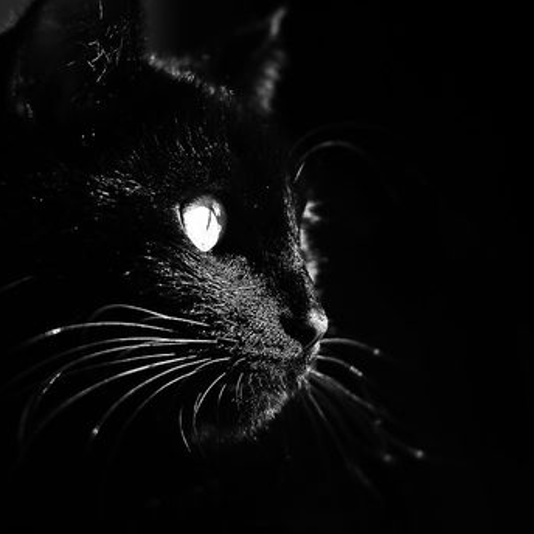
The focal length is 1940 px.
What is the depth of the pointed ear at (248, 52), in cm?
61.5
